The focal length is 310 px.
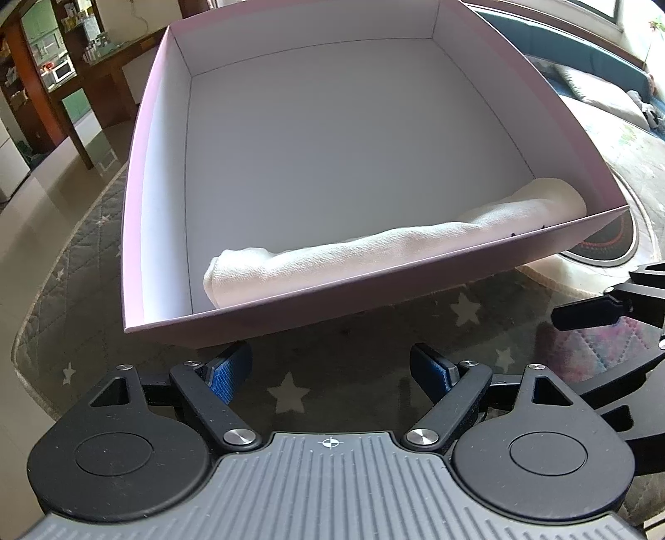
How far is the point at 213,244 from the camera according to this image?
0.223 metres

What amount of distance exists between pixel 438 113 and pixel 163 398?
0.994 ft

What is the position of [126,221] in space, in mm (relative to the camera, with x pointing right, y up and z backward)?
(-113, 28, -141)

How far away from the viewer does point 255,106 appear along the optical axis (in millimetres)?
267

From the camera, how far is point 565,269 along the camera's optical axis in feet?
0.678

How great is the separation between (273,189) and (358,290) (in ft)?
0.456

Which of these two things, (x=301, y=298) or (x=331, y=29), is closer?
(x=301, y=298)

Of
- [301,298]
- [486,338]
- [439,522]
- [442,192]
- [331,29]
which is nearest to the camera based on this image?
[439,522]

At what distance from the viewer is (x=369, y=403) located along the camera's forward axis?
172 mm

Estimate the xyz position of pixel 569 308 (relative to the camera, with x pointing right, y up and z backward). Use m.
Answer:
(0.148, -0.023, -0.156)

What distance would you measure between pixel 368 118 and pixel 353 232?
0.385 feet

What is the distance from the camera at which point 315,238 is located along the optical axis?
0.222 meters

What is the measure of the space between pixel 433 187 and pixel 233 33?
0.273 metres

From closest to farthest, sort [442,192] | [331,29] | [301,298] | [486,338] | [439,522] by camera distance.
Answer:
[439,522], [301,298], [486,338], [442,192], [331,29]

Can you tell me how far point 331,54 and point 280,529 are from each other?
38.5 cm

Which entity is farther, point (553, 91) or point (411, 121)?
point (411, 121)

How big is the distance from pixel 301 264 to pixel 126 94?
1.914m

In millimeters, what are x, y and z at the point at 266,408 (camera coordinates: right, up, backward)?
(-41, -83, -176)

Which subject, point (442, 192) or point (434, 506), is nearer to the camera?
point (434, 506)

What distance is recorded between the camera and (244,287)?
0.493 ft

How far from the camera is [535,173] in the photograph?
0.757 ft

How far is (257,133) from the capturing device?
0.839 ft

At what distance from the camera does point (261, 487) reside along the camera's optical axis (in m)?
0.047
